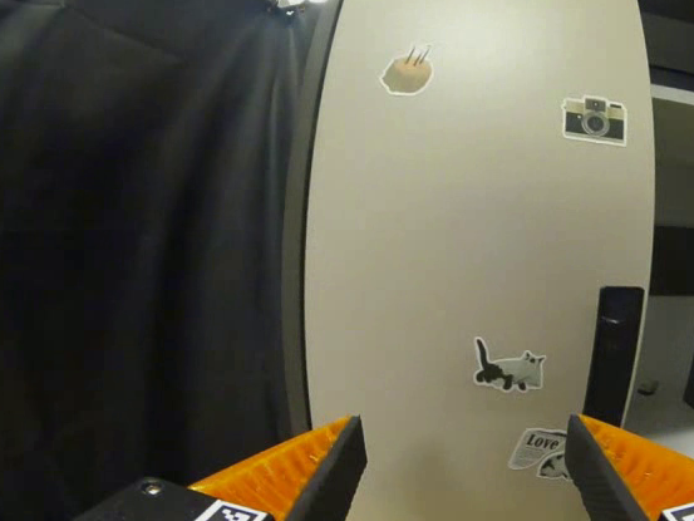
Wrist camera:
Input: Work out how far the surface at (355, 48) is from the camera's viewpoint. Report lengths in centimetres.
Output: That's 26.8 cm.
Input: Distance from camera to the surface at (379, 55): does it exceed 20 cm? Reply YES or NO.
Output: YES.
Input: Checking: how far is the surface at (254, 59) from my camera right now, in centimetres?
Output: 76.8 cm from the camera.
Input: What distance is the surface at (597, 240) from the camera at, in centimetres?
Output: About 23.4 cm from the camera.
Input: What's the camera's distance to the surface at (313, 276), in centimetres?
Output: It's 29.7 cm away.
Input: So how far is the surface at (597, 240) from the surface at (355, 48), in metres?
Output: They're about 0.243 m apart.
